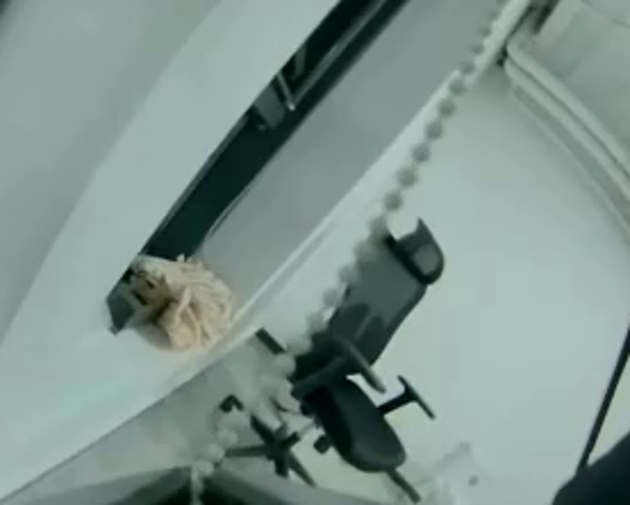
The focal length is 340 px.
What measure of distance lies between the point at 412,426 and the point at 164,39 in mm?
2529

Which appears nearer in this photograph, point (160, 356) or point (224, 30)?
point (224, 30)

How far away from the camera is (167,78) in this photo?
14.3 centimetres

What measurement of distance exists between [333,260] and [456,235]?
779 millimetres

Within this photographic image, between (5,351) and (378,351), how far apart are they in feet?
4.44

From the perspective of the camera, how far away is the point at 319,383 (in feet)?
3.43

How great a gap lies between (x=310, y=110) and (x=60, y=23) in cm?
81.4

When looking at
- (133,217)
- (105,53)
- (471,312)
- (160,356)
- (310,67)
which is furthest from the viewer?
(471,312)

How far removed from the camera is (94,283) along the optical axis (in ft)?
0.66

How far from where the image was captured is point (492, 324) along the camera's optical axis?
7.213 feet

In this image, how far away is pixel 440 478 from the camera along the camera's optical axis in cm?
201.2

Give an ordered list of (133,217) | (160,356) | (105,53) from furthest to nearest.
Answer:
(160,356)
(133,217)
(105,53)

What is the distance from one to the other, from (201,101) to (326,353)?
1041 millimetres

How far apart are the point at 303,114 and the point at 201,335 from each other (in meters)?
0.62

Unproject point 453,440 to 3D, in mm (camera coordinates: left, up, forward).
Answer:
(-1003, -1191, 2197)

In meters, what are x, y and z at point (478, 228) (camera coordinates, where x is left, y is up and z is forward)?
(-1.006, 0.157, 2.209)

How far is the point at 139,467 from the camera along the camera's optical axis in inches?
30.49

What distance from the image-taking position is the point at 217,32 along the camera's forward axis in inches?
5.90

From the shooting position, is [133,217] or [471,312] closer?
[133,217]

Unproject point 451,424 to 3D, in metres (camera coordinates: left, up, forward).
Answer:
(-0.964, -1.078, 2.202)

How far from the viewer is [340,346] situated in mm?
1070

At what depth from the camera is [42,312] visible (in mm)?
167

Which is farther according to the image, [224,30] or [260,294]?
[260,294]
